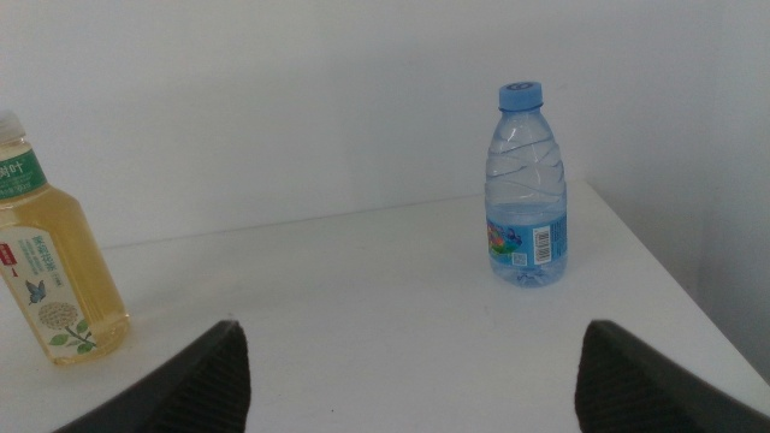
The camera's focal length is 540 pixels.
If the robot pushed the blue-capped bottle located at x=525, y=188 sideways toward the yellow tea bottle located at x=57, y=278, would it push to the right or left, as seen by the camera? Left
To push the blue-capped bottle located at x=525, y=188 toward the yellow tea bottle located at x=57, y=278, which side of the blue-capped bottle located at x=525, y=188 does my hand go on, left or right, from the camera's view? Right
